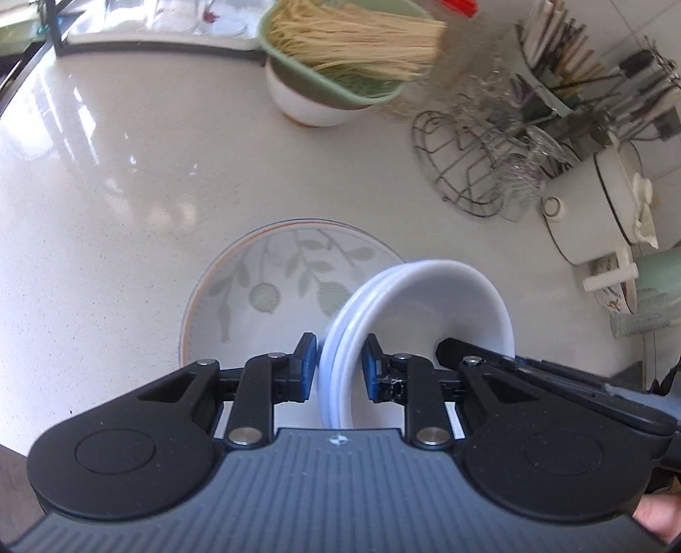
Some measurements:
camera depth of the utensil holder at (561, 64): 32.5 centimeters
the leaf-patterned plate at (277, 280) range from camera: 22.3 centimeters
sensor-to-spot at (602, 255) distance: 41.5 centimeters
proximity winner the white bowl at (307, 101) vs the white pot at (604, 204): The white bowl
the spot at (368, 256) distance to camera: 24.2 centimeters
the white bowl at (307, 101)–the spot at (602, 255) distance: 52.8 centimeters
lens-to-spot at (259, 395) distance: 7.7 centimeters
